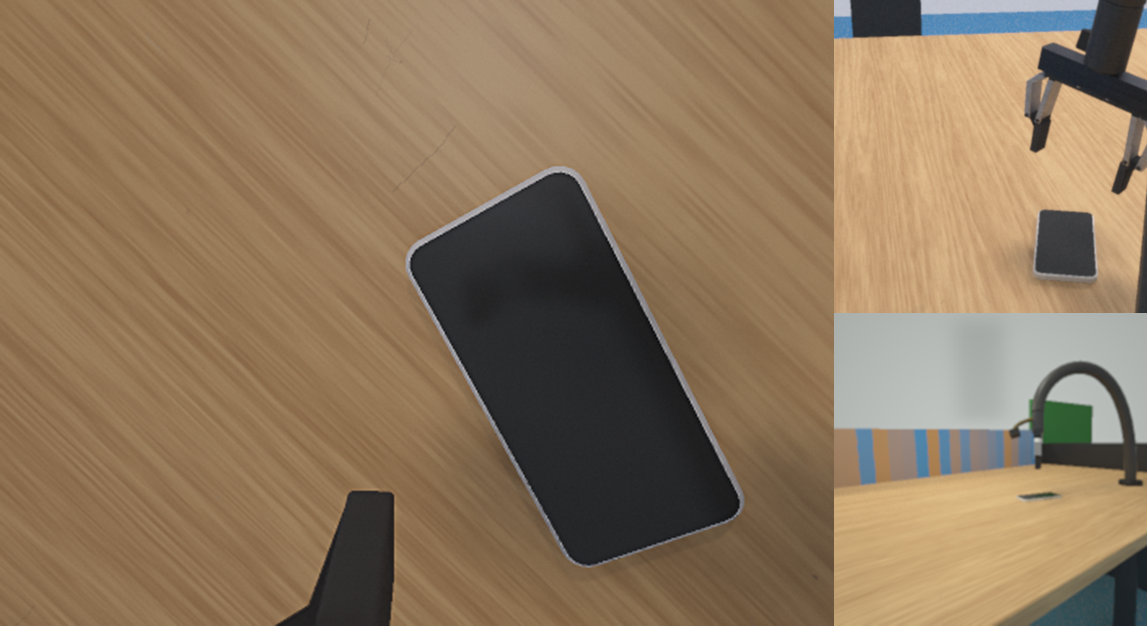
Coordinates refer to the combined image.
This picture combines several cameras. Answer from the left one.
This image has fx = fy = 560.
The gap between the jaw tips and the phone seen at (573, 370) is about 0.094 m.
